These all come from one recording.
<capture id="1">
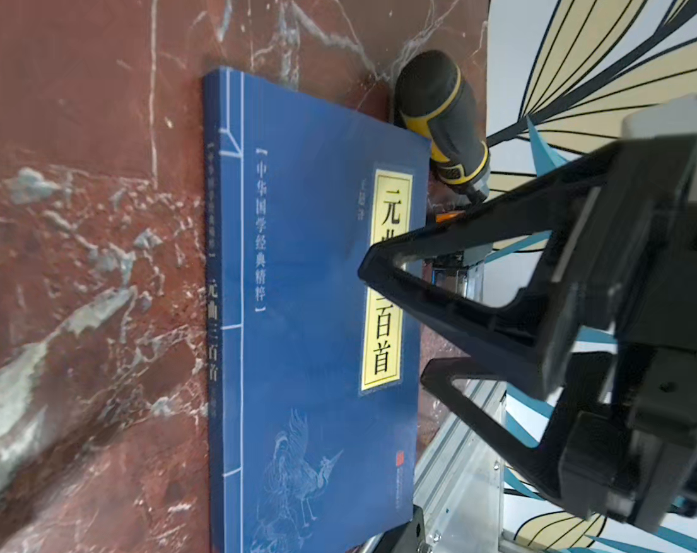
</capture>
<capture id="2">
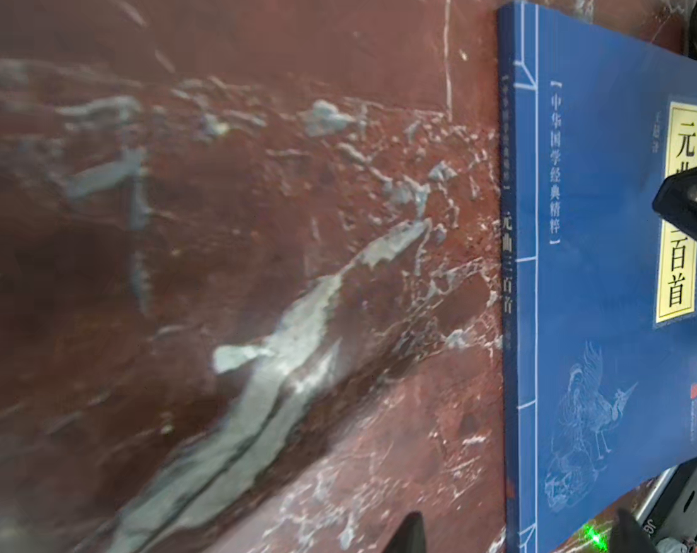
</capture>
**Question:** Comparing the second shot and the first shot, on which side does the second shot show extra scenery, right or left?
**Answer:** left

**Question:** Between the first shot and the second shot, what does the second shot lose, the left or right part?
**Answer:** right

